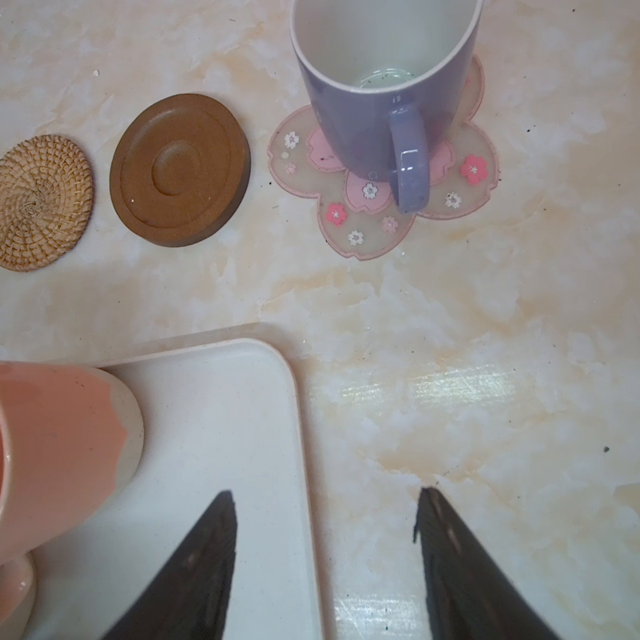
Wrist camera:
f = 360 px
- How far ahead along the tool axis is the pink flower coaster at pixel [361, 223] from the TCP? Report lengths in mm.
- 176 mm
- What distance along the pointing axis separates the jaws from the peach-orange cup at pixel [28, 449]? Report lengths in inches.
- 1.9 in
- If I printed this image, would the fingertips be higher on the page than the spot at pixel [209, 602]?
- Yes
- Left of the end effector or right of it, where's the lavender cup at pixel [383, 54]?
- Right
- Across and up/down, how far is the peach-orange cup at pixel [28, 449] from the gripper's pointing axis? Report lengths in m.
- Left: 0.128 m, down: 0.031 m
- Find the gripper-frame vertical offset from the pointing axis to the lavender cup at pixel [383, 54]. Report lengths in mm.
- Up: 121 mm
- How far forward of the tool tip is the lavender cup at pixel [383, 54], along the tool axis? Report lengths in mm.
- 207 mm
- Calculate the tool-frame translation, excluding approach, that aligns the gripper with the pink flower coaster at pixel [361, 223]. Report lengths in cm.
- Right: 2.4 cm, up: 3.0 cm
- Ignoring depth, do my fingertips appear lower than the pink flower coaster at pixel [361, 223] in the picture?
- Yes
